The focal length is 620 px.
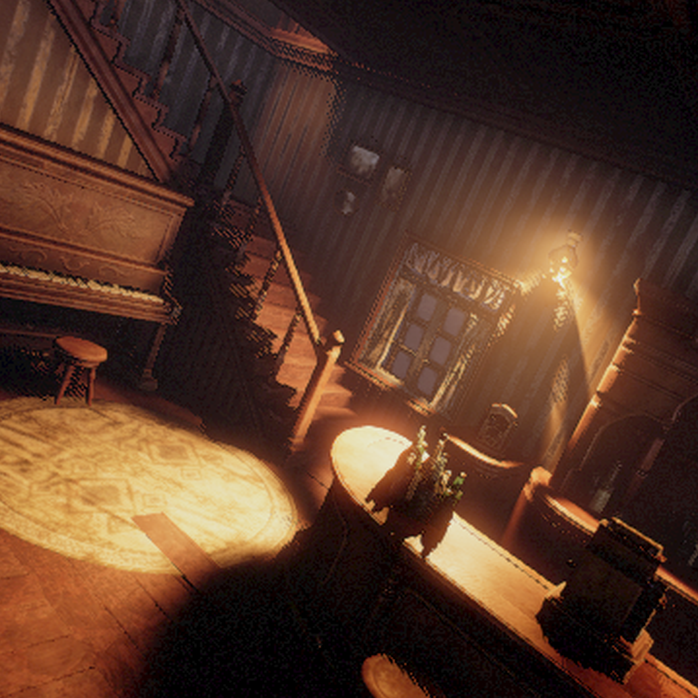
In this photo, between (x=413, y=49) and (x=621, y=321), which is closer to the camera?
(x=621, y=321)

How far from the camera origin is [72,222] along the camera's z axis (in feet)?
19.1

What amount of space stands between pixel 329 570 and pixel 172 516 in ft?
4.43

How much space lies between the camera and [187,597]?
145 inches

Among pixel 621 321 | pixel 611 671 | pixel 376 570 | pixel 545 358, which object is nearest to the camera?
pixel 611 671

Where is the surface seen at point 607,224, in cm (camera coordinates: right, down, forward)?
(238, -113, 554)

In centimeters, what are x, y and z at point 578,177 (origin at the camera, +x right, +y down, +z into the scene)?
(218, -160, 577)

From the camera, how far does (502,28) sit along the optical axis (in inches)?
172

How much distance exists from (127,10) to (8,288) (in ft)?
12.1

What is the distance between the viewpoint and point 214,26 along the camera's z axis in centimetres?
791

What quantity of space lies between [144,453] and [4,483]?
114cm

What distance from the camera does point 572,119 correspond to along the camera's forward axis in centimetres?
555

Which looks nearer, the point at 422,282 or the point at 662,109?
the point at 662,109

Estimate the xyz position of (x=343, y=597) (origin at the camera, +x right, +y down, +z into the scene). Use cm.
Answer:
(-2, 143, 350)

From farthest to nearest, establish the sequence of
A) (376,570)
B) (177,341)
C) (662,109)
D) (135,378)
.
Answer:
(177,341)
(135,378)
(662,109)
(376,570)

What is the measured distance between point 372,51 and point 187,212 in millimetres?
2581

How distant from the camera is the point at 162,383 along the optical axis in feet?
22.1

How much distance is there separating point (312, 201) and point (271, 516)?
4323mm

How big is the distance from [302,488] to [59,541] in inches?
88.2

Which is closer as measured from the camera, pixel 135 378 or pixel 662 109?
pixel 662 109

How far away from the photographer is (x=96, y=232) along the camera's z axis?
19.7ft

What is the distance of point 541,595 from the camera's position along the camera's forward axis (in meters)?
3.15

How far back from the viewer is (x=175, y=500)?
4629mm
